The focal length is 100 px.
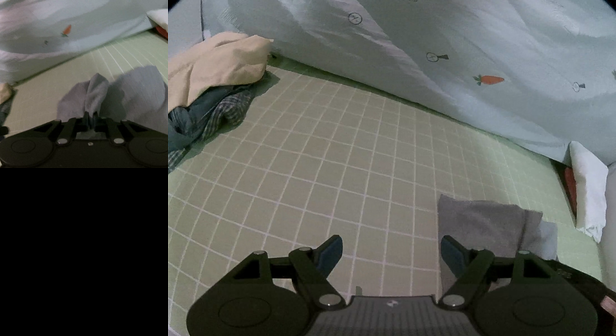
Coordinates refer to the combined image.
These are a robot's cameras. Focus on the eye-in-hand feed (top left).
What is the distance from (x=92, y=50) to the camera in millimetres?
476

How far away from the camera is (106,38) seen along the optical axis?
0.45m

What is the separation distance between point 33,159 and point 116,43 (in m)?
0.52

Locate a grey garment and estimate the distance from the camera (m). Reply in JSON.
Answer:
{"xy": [141, 93], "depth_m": 0.182}

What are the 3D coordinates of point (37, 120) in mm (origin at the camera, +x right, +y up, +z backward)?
(-166, -126, -298)

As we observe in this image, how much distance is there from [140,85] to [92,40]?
1.127 ft

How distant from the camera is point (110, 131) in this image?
0.07m

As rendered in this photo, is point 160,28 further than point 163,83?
Yes

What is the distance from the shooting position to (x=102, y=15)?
0.35 meters

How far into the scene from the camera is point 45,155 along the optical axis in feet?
0.12

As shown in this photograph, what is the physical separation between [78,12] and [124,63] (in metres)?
0.29

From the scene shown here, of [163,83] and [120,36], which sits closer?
[163,83]

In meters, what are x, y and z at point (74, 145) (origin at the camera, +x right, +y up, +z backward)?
(-0.006, -0.037, -0.050)

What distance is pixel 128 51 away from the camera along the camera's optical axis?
1.204ft

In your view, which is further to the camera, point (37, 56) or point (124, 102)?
point (37, 56)

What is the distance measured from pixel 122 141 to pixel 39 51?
0.51 m

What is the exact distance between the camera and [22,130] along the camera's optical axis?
0.963 feet

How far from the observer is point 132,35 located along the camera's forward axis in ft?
1.50
